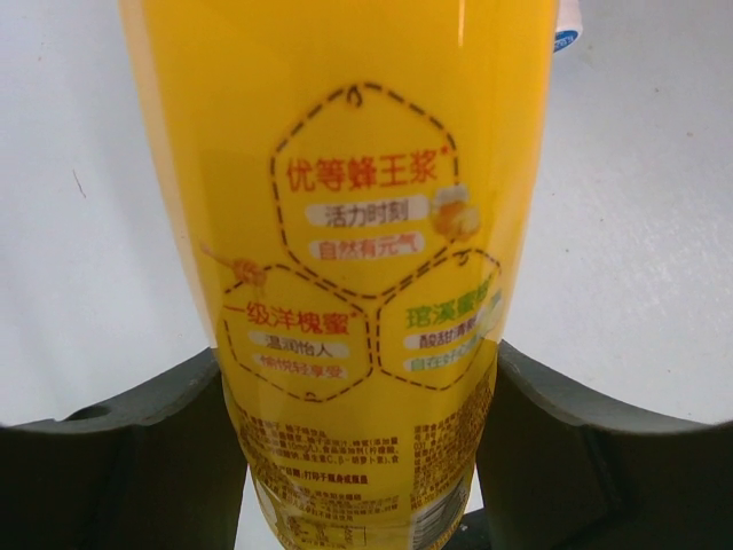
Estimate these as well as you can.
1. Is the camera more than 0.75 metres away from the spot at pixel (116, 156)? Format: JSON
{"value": false}
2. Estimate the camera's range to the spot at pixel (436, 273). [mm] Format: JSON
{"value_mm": 63}
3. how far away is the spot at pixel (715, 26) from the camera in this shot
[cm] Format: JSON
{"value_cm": 22.1}
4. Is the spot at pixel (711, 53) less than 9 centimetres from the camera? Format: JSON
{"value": false}
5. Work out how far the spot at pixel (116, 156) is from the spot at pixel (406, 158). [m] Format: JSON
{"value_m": 0.335}
